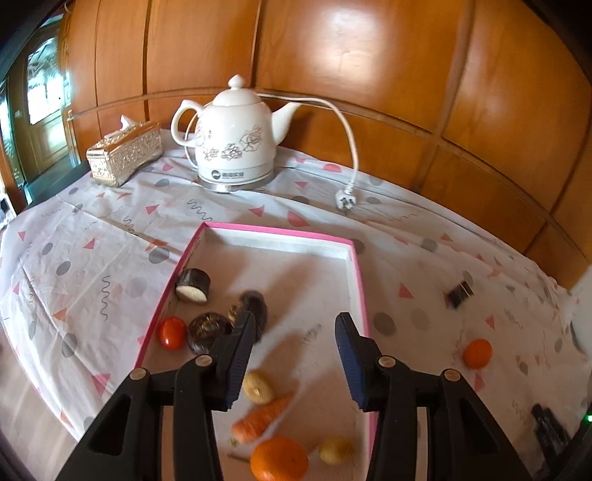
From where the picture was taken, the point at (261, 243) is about 27.5 cm away.
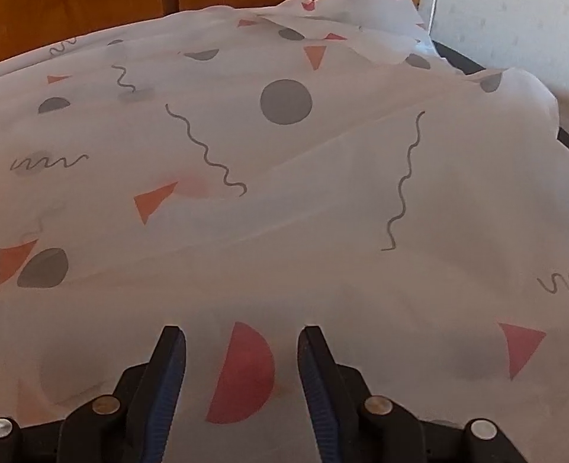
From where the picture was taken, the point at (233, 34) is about 35.2 cm away.
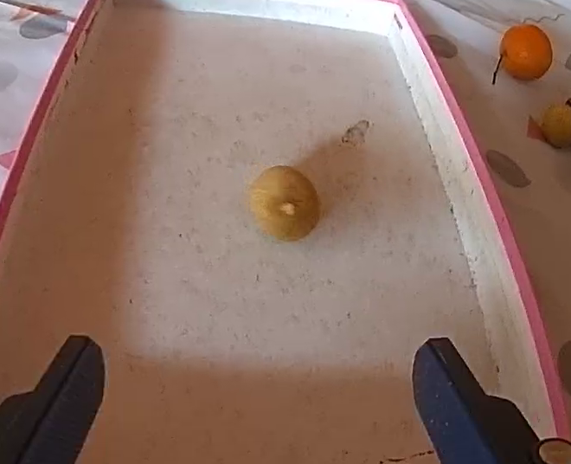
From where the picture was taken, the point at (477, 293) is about 21.2 cm away.
